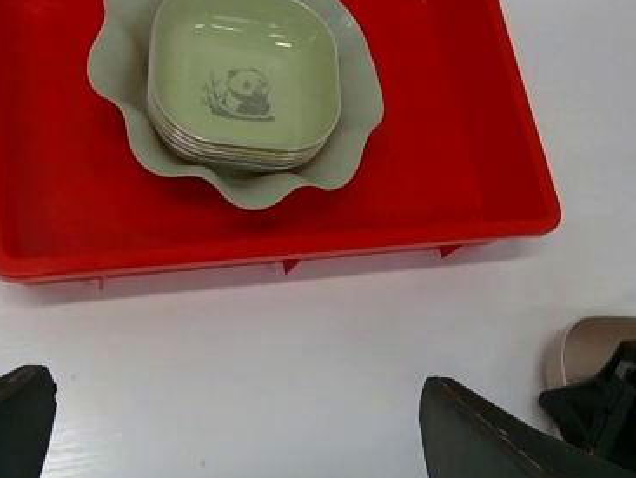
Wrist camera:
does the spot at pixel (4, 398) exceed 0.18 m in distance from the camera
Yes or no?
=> No
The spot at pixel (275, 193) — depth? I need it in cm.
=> Approx. 50.2 cm
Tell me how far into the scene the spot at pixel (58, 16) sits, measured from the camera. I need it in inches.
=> Approx. 22.0 in
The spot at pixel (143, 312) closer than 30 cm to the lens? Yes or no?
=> No
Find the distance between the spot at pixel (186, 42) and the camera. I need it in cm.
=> Approx. 54.6 cm
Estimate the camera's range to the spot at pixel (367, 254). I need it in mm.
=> Approx. 584 mm
